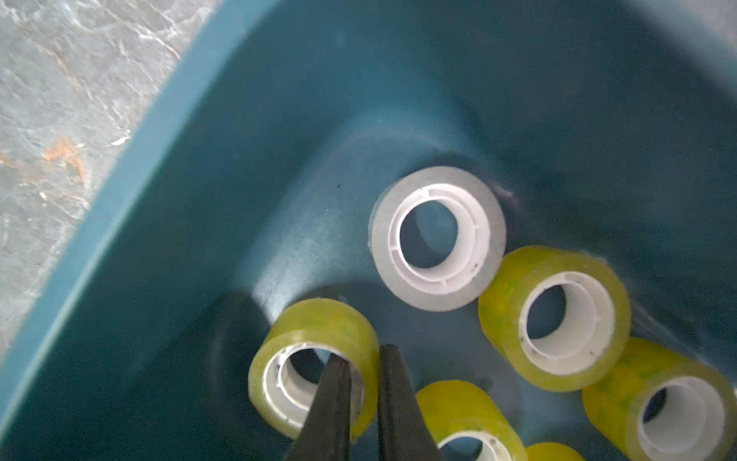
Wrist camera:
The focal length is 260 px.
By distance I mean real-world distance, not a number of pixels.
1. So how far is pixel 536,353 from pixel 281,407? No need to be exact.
approximately 4 in
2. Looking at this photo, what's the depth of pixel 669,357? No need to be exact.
approximately 4 in
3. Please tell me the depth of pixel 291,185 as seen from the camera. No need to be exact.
approximately 4 in
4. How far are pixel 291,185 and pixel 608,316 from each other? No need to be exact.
approximately 5 in
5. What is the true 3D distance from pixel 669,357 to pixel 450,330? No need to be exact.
approximately 3 in
